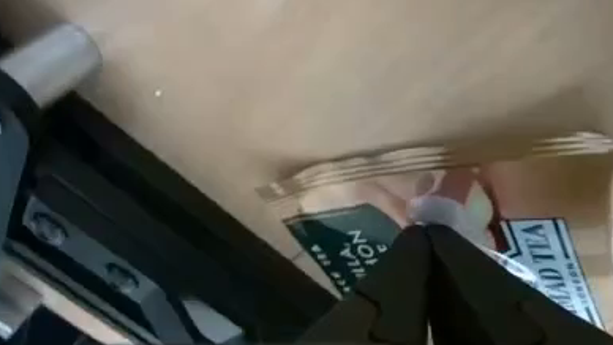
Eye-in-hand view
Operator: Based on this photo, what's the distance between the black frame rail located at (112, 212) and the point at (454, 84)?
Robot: Estimated: 3.1 in.
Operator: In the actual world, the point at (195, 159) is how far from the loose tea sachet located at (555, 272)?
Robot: Somewhere around 3.0 in.
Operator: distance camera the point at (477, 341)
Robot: Estimated at 2.6 in.
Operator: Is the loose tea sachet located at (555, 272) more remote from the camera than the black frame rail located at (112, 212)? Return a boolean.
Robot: false
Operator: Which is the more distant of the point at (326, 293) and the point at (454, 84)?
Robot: Probably the point at (326, 293).
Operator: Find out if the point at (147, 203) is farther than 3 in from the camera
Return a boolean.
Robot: true
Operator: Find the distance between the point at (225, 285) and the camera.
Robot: Close to 4.7 in.
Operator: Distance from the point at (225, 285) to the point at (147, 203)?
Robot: 1.0 in
